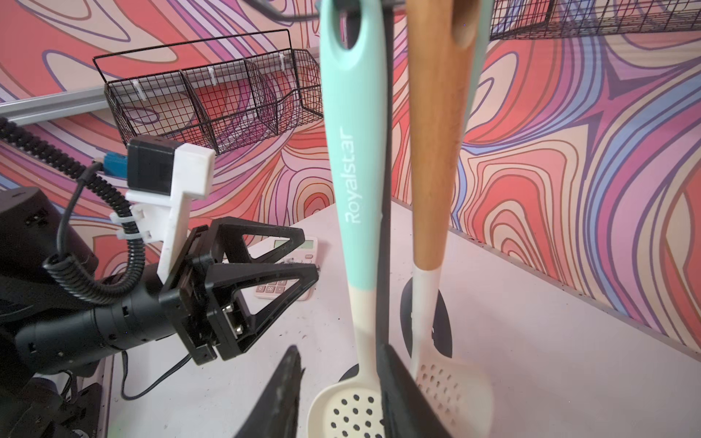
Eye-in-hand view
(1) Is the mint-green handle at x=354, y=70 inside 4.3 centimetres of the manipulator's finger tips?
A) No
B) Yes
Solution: A) No
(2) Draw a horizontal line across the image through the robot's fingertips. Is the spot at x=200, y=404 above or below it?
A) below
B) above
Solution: A) below
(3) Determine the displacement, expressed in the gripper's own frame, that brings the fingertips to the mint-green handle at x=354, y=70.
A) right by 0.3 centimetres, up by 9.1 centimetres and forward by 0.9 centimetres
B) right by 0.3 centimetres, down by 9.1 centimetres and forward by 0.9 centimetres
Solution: A) right by 0.3 centimetres, up by 9.1 centimetres and forward by 0.9 centimetres
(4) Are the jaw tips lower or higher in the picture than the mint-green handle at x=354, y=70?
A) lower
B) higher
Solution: A) lower
